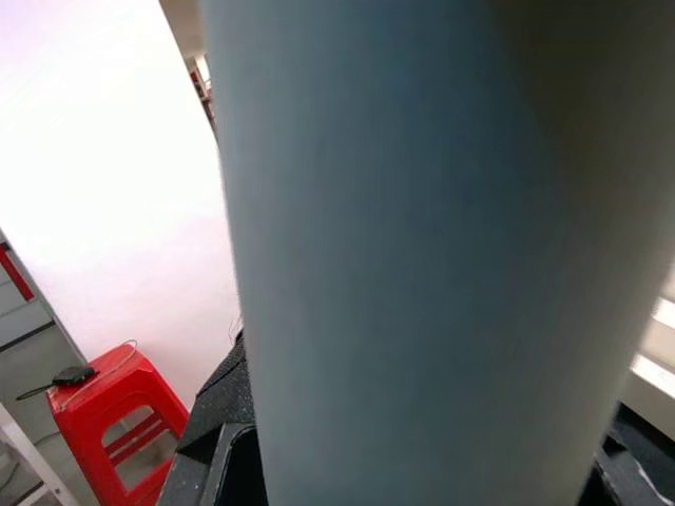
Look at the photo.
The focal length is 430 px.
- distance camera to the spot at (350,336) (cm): 5
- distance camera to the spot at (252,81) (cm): 5
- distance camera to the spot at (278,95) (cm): 5
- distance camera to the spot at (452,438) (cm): 6
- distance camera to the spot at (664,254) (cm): 5
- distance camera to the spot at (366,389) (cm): 6
